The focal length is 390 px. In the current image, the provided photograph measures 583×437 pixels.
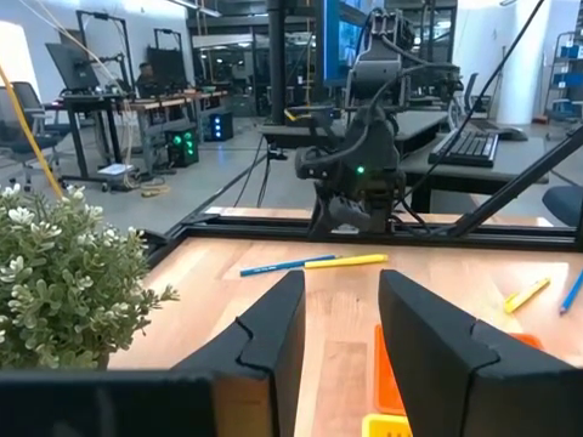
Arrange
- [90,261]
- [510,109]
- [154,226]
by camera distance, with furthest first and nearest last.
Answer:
[510,109] → [154,226] → [90,261]

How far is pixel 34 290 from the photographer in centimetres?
25.5

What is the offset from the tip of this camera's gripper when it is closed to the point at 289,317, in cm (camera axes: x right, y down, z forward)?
(-1.5, -0.1, -3.3)

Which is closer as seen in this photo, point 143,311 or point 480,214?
point 143,311

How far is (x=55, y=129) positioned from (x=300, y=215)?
15.063 feet

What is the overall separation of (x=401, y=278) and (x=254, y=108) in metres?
5.617

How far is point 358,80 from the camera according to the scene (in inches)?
20.38

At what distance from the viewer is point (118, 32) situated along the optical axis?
16.159 ft

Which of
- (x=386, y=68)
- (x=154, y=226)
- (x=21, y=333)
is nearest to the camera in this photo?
(x=21, y=333)

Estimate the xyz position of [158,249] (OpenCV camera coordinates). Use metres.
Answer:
(-0.230, 0.054, 0.691)

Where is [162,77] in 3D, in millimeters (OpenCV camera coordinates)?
(-1612, -1770, 4991)

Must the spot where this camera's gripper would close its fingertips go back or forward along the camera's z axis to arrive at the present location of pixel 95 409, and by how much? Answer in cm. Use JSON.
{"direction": "back", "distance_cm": 7.3}

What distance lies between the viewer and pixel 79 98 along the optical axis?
3912 millimetres

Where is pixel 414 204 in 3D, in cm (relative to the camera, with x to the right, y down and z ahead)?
(33.1, -3.7, 103.9)

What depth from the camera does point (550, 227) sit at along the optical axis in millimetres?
709

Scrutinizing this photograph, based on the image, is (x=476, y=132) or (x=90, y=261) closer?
(x=90, y=261)

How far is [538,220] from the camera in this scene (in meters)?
0.775

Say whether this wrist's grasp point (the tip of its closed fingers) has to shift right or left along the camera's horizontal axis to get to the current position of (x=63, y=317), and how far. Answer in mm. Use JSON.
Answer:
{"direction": "left", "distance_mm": 169}

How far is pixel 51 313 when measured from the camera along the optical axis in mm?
261

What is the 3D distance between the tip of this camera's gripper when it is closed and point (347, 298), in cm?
45.6

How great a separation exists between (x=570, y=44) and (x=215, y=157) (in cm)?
461.3

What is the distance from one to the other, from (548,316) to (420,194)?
21.65 inches

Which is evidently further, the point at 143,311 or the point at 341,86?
the point at 341,86

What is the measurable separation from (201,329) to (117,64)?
4878mm

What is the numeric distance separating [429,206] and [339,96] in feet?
1.350

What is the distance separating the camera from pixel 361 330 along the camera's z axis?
0.476m

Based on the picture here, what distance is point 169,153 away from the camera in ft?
16.472
